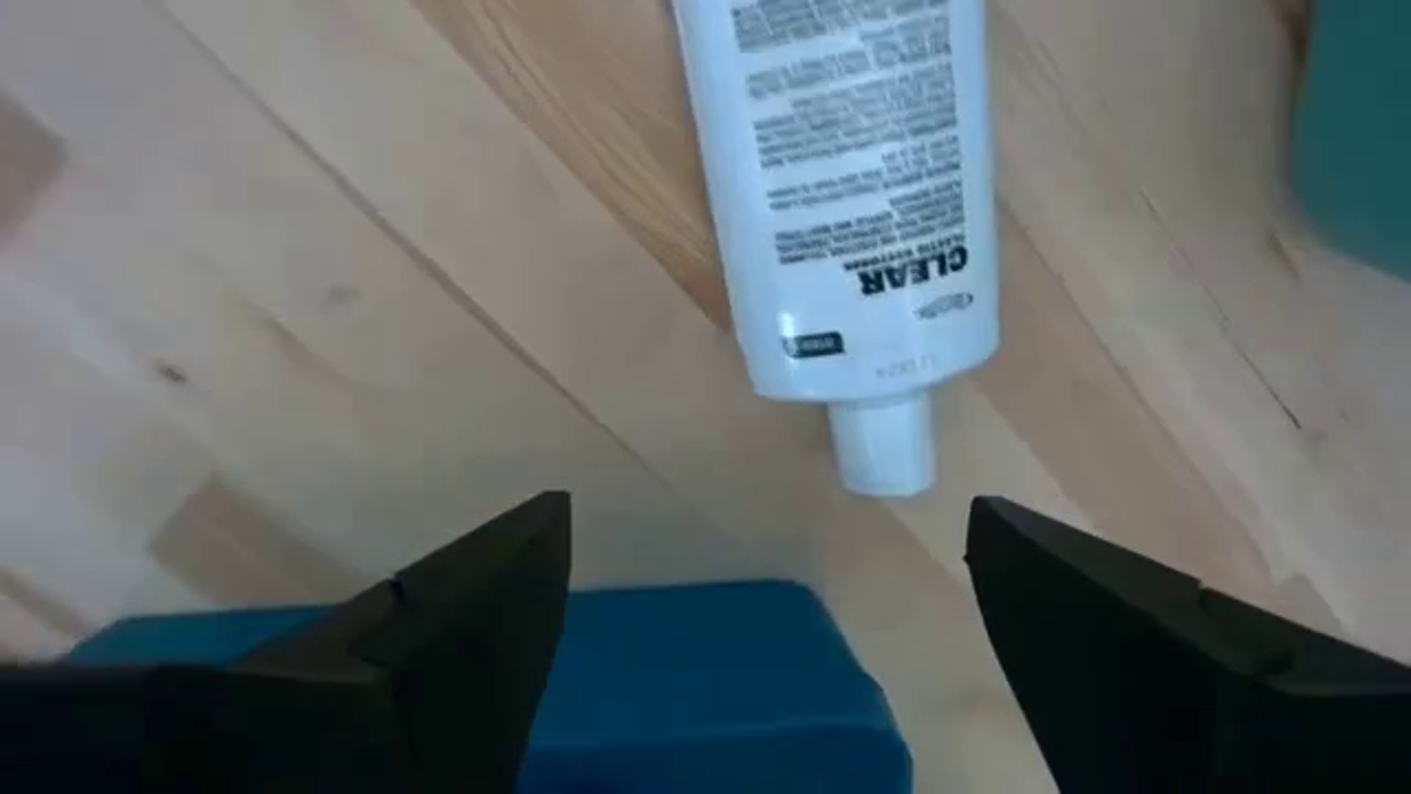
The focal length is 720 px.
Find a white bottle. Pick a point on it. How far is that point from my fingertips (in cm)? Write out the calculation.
Where the fingertips would meet: at (775, 523), depth: about 10.9 cm
White bottle: at (838, 166), depth: about 15.7 cm
Ahead = object depth - fingertip depth = 15.7 - 10.9 = 4.8 cm
Right of the fingertips: about 1.9 cm
Down from the fingertips: about -7.0 cm
Total distance = sqrt(ahead^2 + right^2 + down^2) = sqrt(4.8^2 + 1.9^2 + (-7.0)^2) = 8.7 cm
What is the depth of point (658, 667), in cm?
18.8
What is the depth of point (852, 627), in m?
0.244
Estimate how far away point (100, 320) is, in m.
0.195
